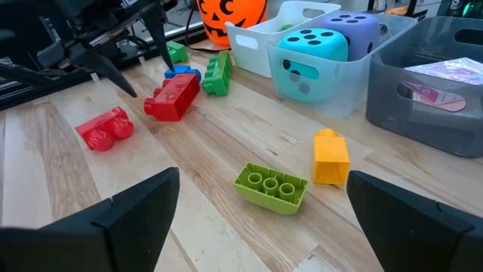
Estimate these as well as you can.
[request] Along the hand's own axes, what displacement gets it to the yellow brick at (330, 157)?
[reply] Right: 7.2 cm / down: 4.3 cm / forward: 11.5 cm.
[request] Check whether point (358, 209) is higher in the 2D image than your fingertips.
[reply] No.
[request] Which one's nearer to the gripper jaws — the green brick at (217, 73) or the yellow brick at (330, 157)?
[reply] The yellow brick.
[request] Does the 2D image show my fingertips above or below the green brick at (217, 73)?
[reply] Below.
